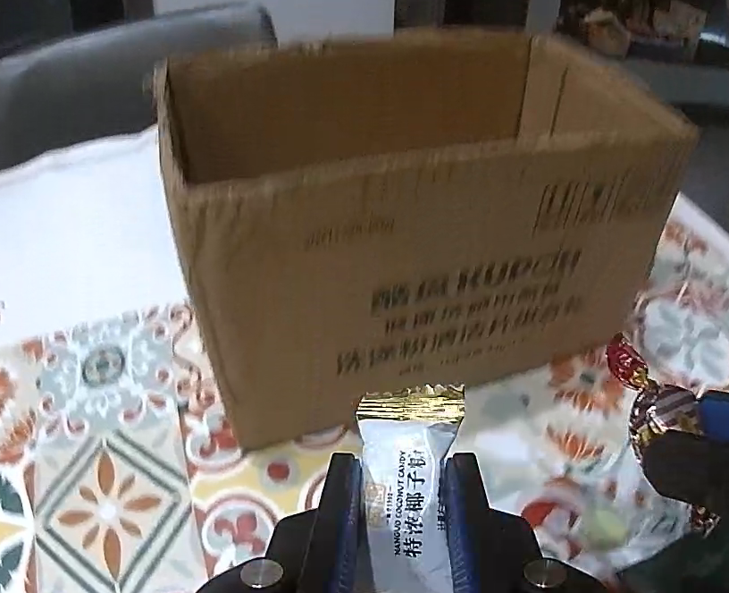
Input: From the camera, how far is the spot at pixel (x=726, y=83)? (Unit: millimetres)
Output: Estimated at 2177 millimetres.
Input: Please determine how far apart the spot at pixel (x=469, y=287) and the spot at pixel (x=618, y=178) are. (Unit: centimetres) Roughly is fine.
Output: About 8 centimetres, straight-line.
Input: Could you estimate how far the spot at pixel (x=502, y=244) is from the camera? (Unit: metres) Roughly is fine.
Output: Roughly 0.22 metres.
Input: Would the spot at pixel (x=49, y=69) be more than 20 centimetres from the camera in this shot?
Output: yes
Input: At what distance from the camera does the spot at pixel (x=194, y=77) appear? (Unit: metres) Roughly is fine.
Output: Close to 0.27 metres.
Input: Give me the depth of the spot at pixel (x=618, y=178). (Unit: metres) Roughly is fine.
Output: Close to 0.21 metres.
